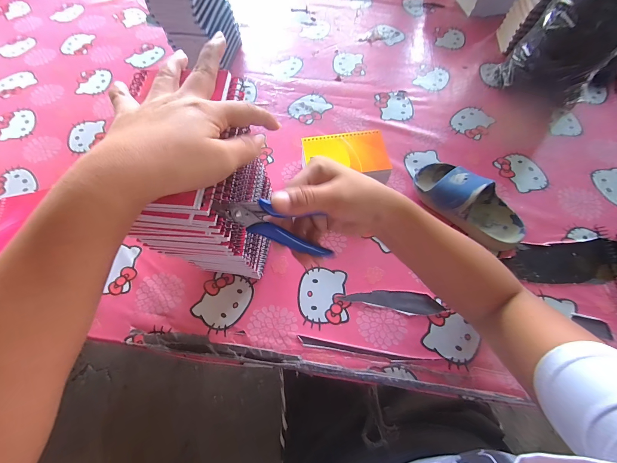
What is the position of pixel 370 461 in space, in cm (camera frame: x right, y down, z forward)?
(8.3, 30.7, 35.1)

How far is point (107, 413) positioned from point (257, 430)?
0.605m

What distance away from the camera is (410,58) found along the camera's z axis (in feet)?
1.987

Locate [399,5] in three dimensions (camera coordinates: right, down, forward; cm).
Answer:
(23.9, -59.3, 69.1)

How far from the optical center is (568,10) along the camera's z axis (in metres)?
0.425

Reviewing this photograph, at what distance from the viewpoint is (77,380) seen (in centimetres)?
106.9

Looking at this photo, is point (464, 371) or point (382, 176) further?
point (382, 176)

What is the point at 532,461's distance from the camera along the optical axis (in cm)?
18.1

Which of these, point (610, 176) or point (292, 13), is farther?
point (292, 13)

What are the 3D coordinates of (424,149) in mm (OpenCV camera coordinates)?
(218, -153, 492)

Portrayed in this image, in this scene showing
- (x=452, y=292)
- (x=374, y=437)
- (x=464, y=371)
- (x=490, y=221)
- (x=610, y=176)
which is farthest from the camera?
(x=610, y=176)

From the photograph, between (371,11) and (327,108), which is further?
(371,11)

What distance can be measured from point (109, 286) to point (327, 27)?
0.725 metres

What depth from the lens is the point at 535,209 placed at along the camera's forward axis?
430mm

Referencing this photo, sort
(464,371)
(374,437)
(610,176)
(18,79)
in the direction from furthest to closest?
(18,79), (610,176), (374,437), (464,371)

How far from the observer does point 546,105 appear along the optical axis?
0.525 m

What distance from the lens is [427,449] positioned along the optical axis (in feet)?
1.194

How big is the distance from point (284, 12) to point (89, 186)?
77.4 centimetres

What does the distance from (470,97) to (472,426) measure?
0.605 meters

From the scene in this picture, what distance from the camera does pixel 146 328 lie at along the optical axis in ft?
1.181

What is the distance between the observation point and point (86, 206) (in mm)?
135

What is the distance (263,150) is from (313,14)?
45.1 cm

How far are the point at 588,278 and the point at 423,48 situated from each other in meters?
0.564
